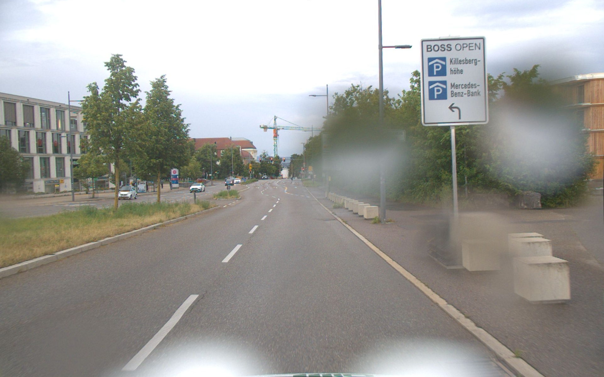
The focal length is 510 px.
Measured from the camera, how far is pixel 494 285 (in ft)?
24.8

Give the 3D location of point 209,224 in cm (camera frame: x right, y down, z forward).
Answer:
(-361, 139, 1878)

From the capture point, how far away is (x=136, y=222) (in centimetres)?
1685

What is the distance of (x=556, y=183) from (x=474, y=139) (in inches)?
155

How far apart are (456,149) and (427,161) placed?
12.0 feet

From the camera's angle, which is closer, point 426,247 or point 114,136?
point 426,247

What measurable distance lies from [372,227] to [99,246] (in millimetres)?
8758

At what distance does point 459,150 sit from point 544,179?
3.89m

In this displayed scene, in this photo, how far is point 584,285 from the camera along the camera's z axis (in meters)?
7.20

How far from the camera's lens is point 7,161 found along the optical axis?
55.3 m

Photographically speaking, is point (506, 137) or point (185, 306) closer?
point (185, 306)

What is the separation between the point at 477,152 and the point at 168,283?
18.8 metres

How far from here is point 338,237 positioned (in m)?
14.7

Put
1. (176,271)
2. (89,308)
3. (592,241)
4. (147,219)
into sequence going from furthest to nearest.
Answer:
(147,219)
(592,241)
(176,271)
(89,308)

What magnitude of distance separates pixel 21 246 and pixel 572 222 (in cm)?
1545

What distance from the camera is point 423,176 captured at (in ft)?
94.6

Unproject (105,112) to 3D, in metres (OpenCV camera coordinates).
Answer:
(-8.22, -2.83, 20.72)

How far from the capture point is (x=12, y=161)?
55.7 metres

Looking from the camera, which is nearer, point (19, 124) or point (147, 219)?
point (147, 219)

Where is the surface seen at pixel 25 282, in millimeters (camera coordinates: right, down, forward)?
(-4412, 1452, 7969)

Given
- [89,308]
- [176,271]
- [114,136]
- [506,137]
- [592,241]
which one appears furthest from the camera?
[506,137]

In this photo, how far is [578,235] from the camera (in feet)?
42.4

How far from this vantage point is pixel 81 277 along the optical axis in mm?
8458
